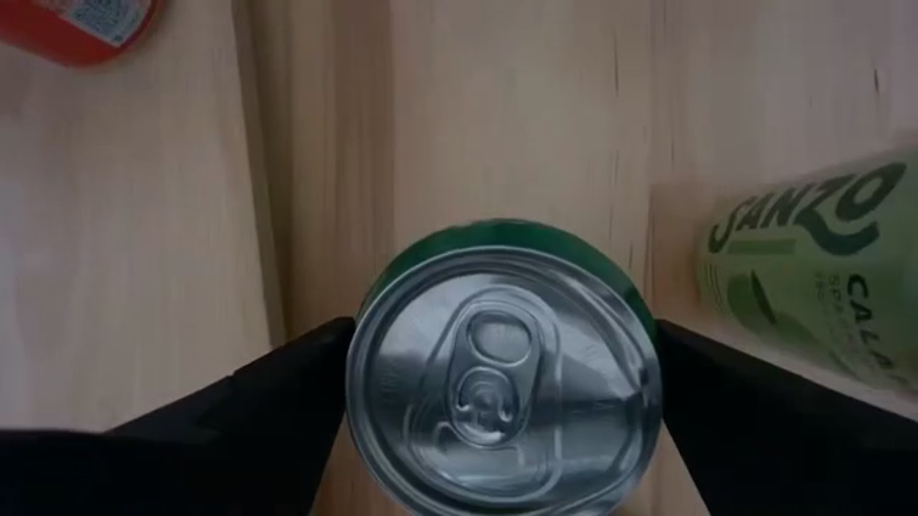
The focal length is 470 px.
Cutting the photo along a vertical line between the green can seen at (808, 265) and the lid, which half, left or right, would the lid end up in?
left
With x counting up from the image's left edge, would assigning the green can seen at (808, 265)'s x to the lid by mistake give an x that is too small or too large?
too large
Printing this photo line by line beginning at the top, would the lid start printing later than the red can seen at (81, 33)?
yes
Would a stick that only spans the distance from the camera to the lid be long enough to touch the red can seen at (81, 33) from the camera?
no
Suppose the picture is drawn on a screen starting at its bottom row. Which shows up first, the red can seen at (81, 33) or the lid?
the lid
